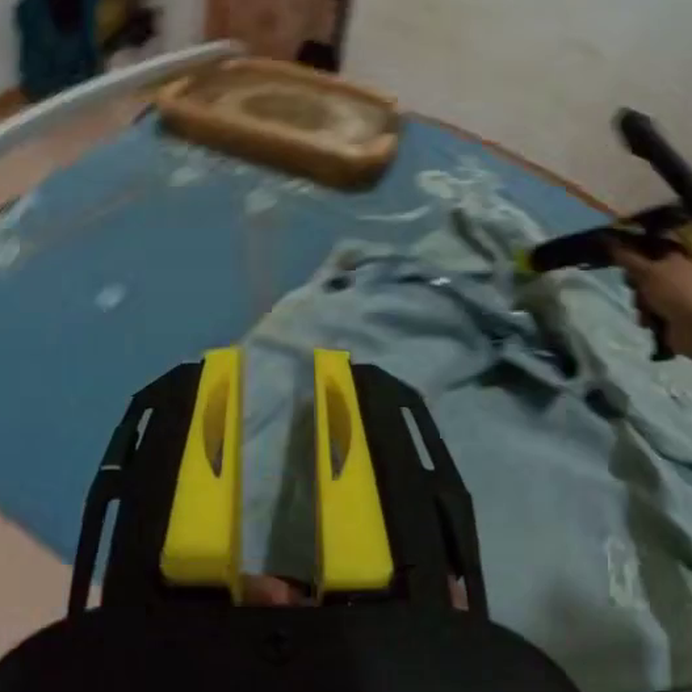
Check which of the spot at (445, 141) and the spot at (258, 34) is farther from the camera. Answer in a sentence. Checking the spot at (445, 141) against the spot at (258, 34), the farther from the camera turns out to be the spot at (258, 34).
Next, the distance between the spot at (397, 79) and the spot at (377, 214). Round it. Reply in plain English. Straight-line distance, the spot at (397, 79) to the spot at (377, 214): 2.5 meters.
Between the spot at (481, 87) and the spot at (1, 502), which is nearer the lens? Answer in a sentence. Of the spot at (1, 502) and the spot at (481, 87), the one in front from the camera's view is the spot at (1, 502).
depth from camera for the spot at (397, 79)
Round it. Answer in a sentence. Seen from the camera, the spot at (397, 79) lies at a depth of 2.3 meters.
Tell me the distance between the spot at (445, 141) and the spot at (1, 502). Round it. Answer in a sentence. The estimated distance from the spot at (1, 502) to the spot at (445, 141) is 1.1 meters.
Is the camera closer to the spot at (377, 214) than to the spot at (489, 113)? Yes.
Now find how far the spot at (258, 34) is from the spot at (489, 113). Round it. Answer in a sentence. The straight-line distance between the spot at (489, 113) and the spot at (258, 34) is 1.9 meters.
